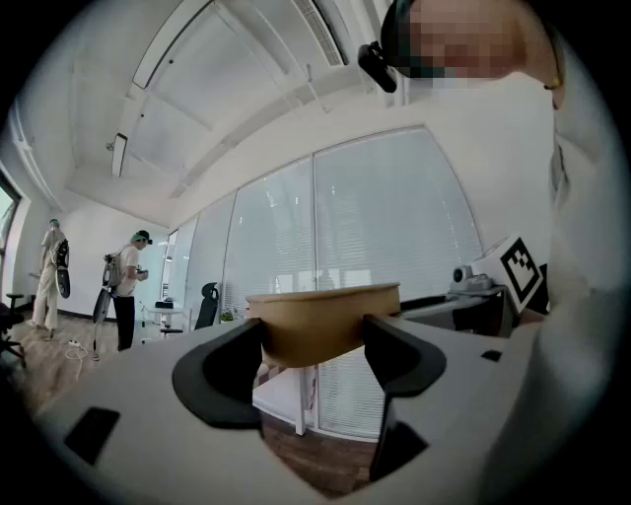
[INFO] depth to the spot at x=218, y=227: 177 centimeters
[INFO] distance from camera to the spot at x=304, y=144: 143 centimeters
[INFO] depth gap the spot at x=265, y=178 vs the spot at x=373, y=193: 57 centimeters
[INFO] the spot at x=309, y=207 camera range: 121 centimeters
